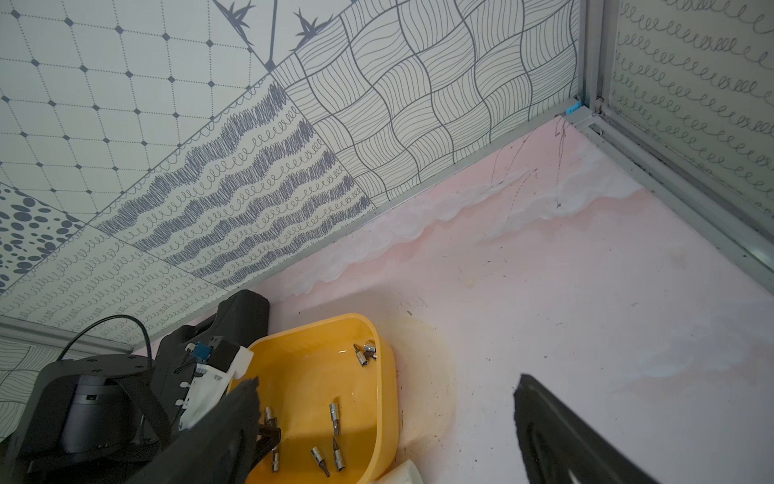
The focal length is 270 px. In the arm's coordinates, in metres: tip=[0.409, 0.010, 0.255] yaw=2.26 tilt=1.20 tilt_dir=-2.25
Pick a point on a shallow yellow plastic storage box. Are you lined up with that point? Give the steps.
Shallow yellow plastic storage box: at (304, 365)
Going straight down, the gripper lands at: (504, 445)
Gap right in the image ≈ -0.260 m
Gap up in the image ≈ 0.098 m
Image right, in the arm's axes = (cos(yaw), sin(yaw)) = (cos(2.26), sin(2.26)) = (-0.636, 0.772)
Image up, in the arm's axes = (-sin(yaw), cos(yaw)) = (-0.772, -0.636)
Move = gap right × image right + gap up × image up = -0.260 × (-0.636, 0.772) + 0.098 × (-0.772, -0.636) = (0.090, -0.263) m
Goal = tip + move = (0.409, 0.010) + (0.090, -0.263) = (0.499, -0.253) m
Distance to move = √(0.090² + (-0.263)²) = 0.278 m
Lined up (within 0.02 m)? 0.278 ≥ 0.02, so no
